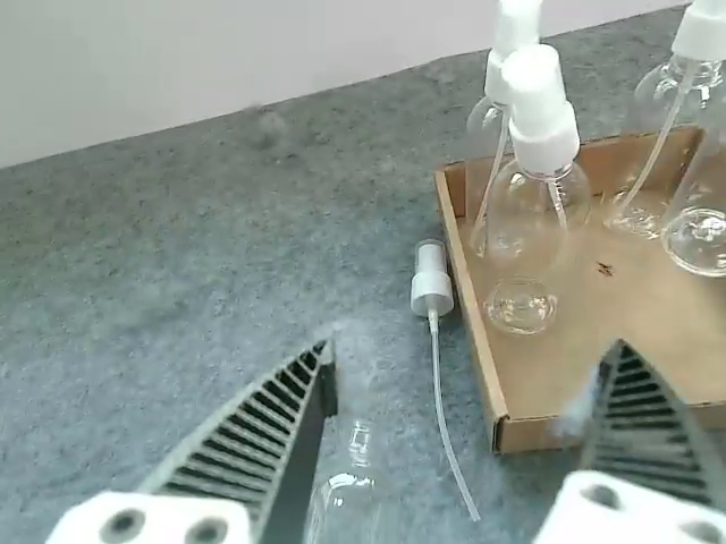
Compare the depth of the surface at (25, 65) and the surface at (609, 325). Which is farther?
surface at (25, 65)
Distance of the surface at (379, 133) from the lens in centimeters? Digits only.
38.5
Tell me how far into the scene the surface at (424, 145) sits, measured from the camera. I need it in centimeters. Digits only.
36.8
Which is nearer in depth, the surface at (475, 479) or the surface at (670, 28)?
surface at (475, 479)
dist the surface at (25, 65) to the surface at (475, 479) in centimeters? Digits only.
41.4
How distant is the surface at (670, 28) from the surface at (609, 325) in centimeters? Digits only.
29.6
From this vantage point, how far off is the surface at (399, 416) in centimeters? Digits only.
24.7
